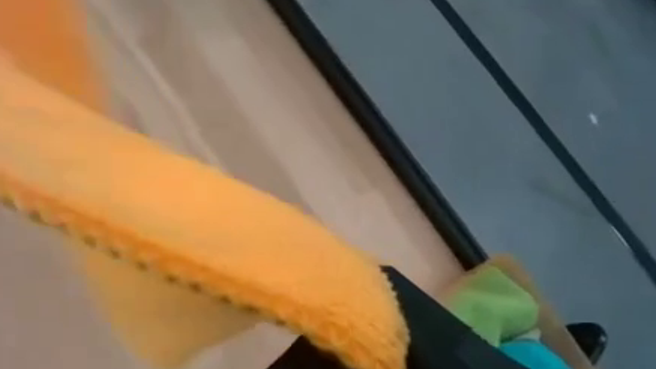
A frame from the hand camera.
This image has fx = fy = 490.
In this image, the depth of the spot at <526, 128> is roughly 1.77 metres.
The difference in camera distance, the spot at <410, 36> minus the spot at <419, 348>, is 1.68 metres.
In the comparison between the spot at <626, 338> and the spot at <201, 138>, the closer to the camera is the spot at <201, 138>.
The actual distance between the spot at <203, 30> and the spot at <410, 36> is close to 1.37 metres.
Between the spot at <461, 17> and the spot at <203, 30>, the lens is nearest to the spot at <203, 30>.
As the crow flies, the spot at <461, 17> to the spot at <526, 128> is 0.49 metres.
